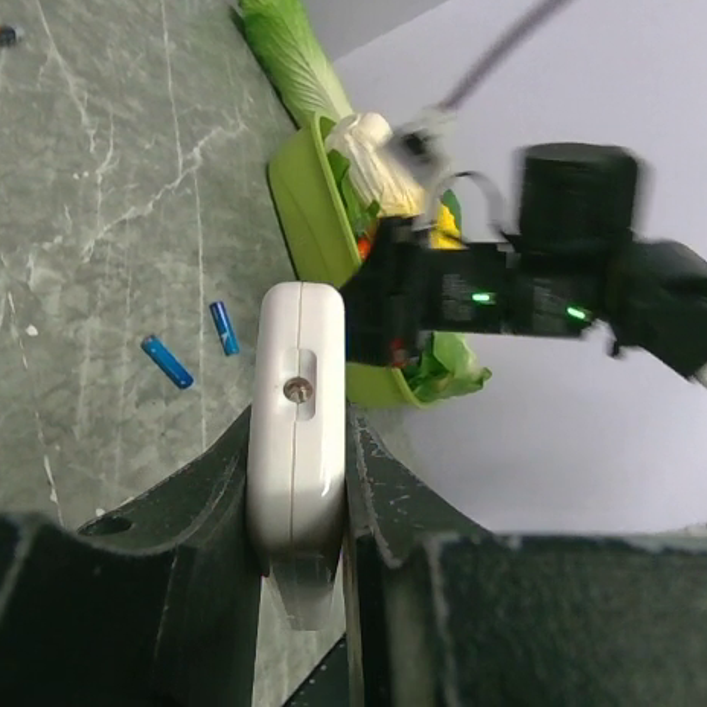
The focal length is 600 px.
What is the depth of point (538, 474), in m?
0.800
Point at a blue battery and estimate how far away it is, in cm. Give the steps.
Location: (156, 349)
Opposite edges: (144, 338), (189, 385)
Apparent size = sqrt((189 - 144)^2 + (385 - 338)^2) = 65 px
Real size: about 4.4 cm
Distance from the camera = focal length * real size / apparent size = 600 * 4.4 / 65 = 40.6 cm
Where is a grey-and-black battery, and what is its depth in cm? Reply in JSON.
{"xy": [3, 35], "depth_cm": 34.2}
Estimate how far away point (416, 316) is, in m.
0.383
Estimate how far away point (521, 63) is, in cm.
82.7
